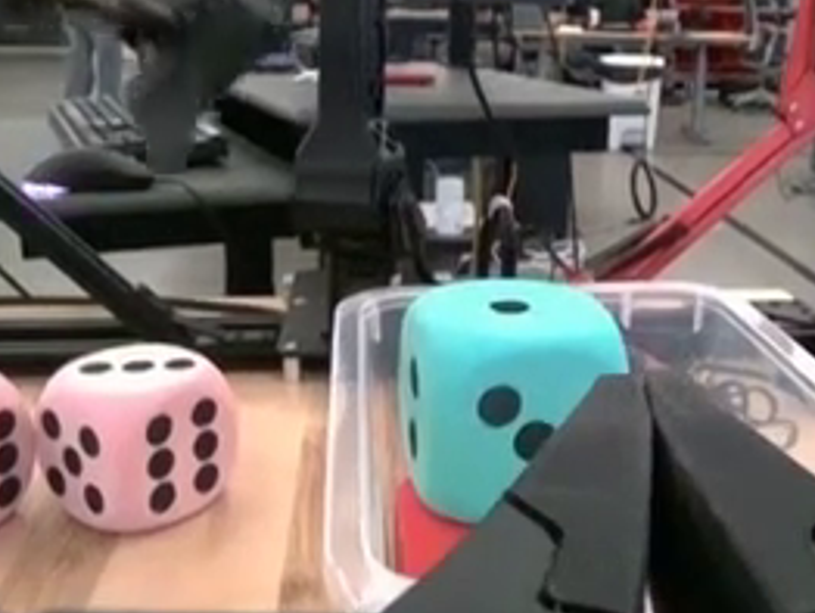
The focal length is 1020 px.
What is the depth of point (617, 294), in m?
0.491
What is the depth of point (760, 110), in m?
6.224
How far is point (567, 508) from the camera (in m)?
0.073
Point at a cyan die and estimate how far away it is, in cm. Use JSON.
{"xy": [514, 343], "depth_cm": 38.2}
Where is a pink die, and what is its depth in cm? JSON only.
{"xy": [141, 406], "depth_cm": 51.9}
